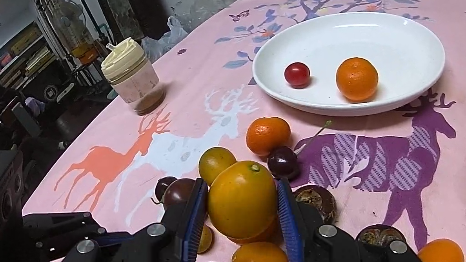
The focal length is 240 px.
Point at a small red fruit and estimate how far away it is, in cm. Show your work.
Position in the image: (296, 73)
Opposite edges: (284, 75), (310, 75)
Size in pixels = 310 - 284 = 26 px
True size ≈ 3.1 cm
Distance from the camera = focal length × true size / size in pixels = 240 × 3.1 / 26 = 28.6 cm
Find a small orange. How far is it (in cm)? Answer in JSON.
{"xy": [357, 77], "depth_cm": 21.7}
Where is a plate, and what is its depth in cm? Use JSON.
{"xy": [408, 57], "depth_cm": 25.7}
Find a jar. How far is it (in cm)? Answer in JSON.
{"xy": [126, 68], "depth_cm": 34.8}
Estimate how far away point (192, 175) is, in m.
0.25
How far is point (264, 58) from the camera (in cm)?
33.8
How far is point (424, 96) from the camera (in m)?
0.21
